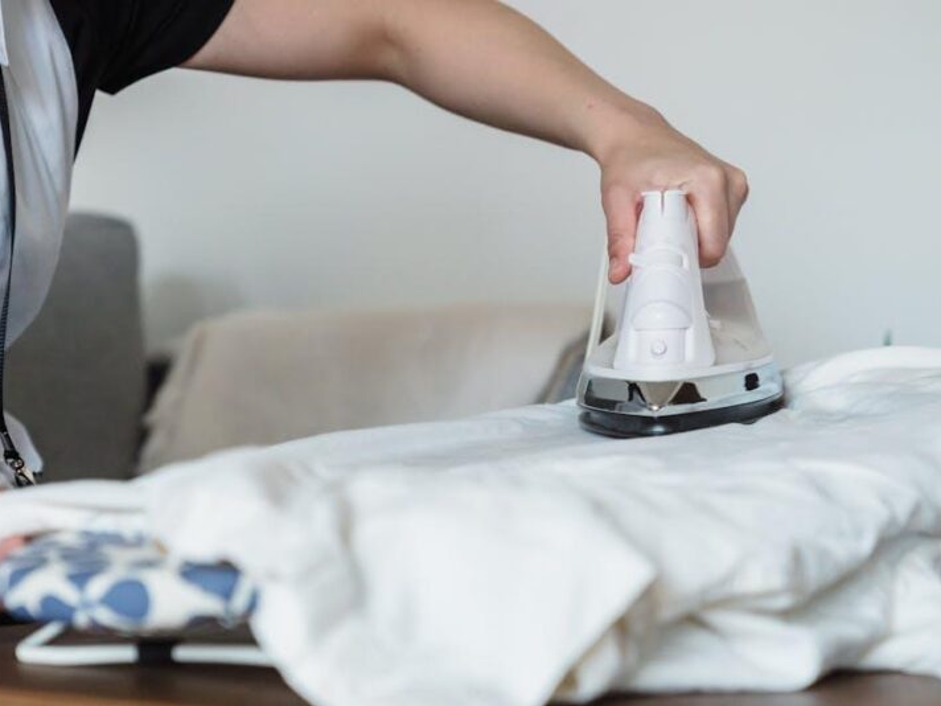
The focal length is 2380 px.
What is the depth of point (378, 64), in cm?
235.7
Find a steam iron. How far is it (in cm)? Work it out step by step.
Position in the image: (676, 337)
Edges: (676, 192), (676, 430)
Span in the image = 430 - 192 = 238 px
Physical span ≈ 18.0 cm
Depth = focal length * physical span / span in the image = 2380 * 18.0 / 238 = 180.0 cm
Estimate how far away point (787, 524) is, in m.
1.35
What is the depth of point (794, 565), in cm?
133.3
